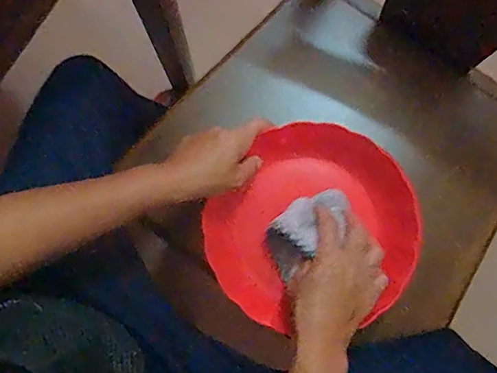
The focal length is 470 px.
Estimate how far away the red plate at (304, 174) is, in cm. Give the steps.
Endpoints: (201, 228), (421, 228)
True size ≈ 23.8 cm
Apparent size = 421 - 201 = 220 px
Distance from the camera = focal length * true size / apparent size = 470 * 23.8 / 220 = 50.8 cm
